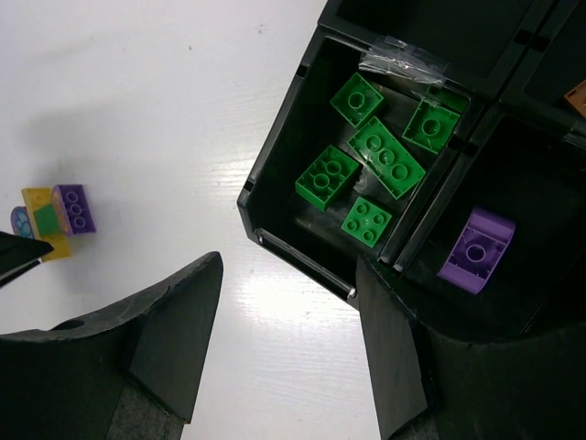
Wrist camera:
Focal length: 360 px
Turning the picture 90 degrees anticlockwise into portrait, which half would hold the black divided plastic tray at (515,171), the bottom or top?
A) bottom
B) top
B)
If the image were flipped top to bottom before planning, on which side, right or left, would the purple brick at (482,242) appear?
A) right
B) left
A)
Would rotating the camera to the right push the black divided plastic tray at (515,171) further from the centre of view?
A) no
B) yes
A)
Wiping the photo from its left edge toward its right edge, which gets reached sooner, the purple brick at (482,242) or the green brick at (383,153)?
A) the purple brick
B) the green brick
B)
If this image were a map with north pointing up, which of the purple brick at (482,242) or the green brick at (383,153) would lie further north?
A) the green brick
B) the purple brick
A)
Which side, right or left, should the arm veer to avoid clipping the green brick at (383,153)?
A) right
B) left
B)
